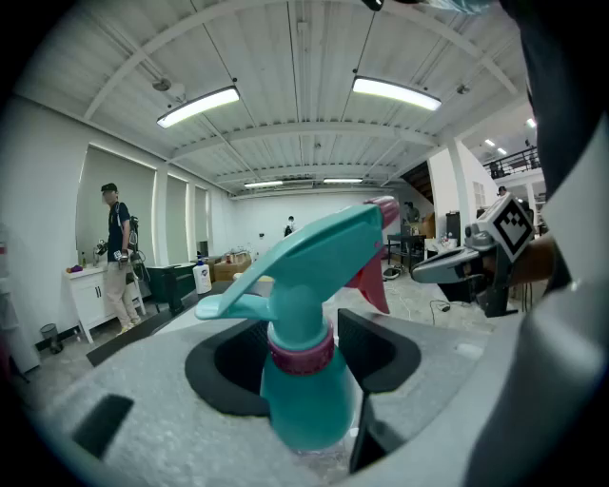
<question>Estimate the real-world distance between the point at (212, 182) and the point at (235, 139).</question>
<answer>Roughly 227.2 centimeters.</answer>
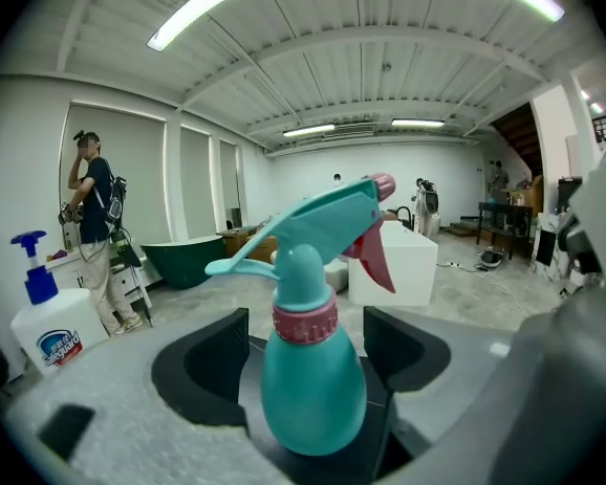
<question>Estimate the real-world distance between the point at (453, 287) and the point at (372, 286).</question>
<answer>Roughly 104.4 centimeters.</answer>
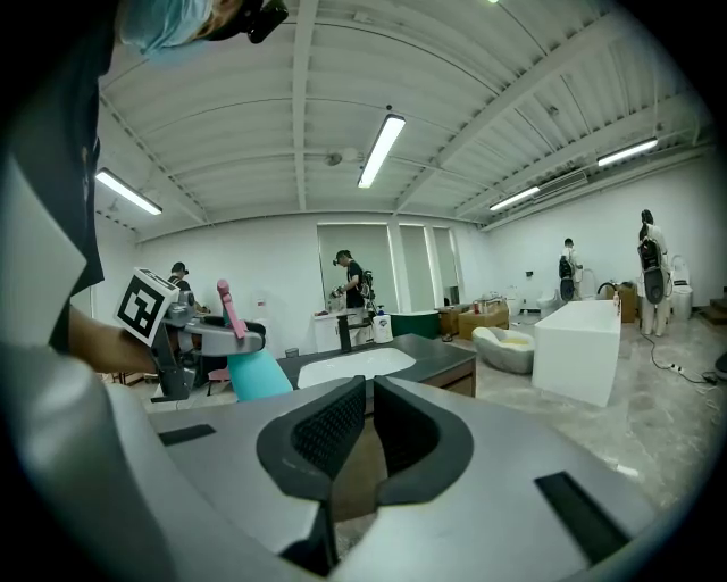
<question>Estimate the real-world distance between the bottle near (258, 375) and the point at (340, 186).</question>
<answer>Roughly 319.2 centimeters.</answer>
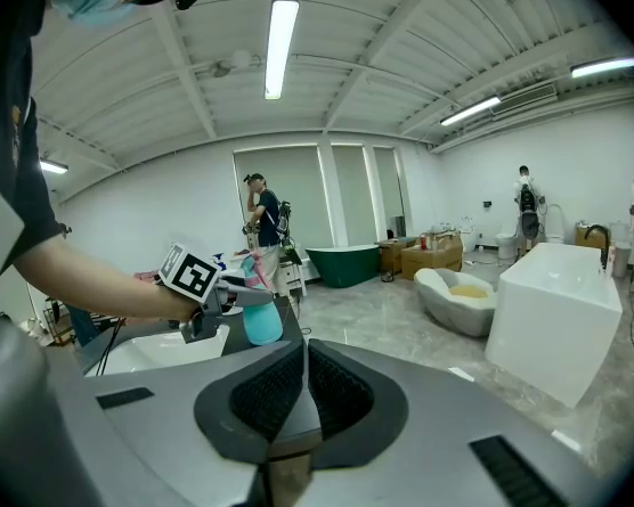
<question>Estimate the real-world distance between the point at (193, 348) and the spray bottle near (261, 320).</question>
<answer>Roughly 23.9 centimeters.</answer>
